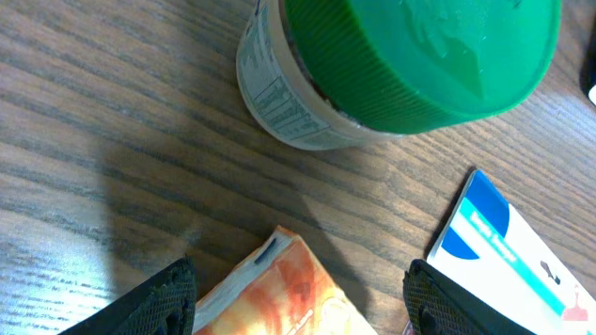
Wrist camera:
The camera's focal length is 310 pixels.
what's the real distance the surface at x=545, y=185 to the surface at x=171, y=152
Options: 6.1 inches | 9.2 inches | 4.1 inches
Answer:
9.2 inches
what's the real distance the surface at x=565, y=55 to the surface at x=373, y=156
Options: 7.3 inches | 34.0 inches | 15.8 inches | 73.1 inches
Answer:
7.3 inches
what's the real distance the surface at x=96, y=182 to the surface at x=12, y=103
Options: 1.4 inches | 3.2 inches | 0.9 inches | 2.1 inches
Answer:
1.4 inches
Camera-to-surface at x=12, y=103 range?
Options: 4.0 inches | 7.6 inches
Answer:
4.0 inches
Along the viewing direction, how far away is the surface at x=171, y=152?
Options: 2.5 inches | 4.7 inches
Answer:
4.7 inches
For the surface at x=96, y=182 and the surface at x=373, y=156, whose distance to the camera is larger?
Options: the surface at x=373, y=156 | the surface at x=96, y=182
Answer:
the surface at x=373, y=156
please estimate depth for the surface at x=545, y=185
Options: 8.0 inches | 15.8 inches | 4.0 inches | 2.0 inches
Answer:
8.0 inches
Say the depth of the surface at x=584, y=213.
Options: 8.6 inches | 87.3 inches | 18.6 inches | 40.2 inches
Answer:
8.6 inches
